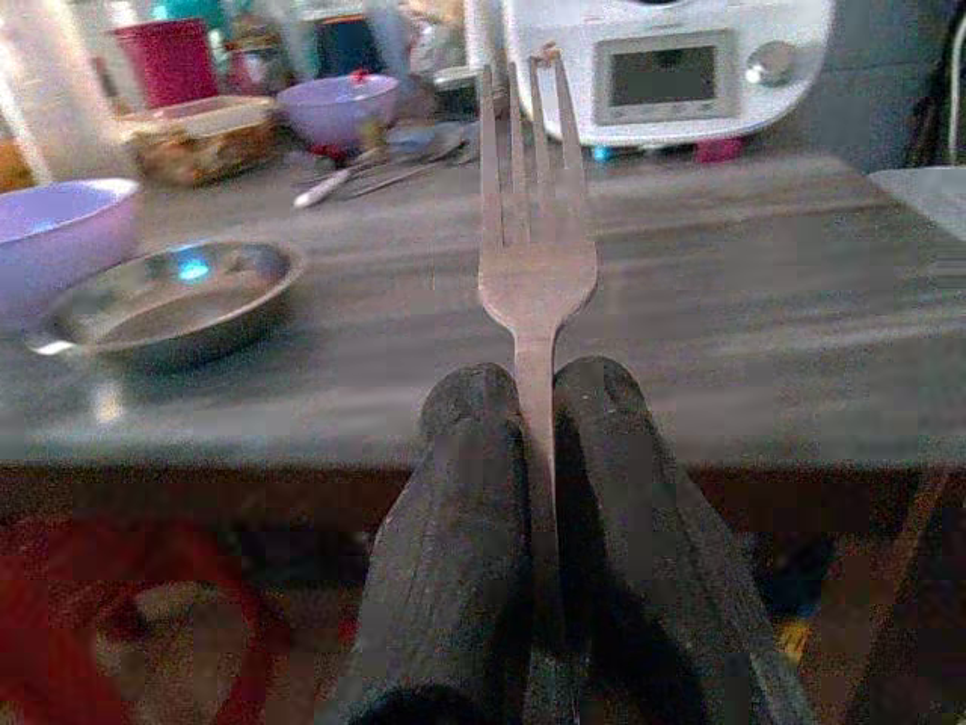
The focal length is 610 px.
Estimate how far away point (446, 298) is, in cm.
35.3
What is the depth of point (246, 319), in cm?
30.6
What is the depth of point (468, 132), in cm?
68.3
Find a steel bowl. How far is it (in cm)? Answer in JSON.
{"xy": [175, 308], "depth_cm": 36.1}
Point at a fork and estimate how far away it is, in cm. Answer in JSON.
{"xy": [538, 268], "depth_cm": 11.4}
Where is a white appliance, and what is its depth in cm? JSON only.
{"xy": [672, 71], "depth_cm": 53.7}
